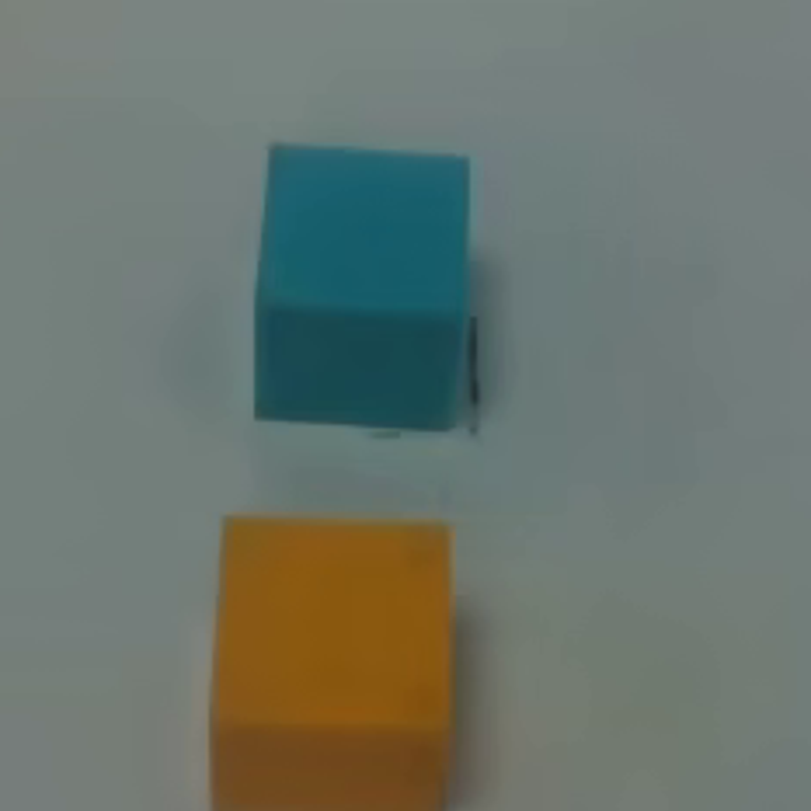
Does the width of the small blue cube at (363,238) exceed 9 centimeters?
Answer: No.
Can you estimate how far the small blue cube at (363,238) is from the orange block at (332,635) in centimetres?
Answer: About 8.9 centimeters.
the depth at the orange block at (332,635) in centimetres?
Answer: Its depth is about 36.0 centimeters.
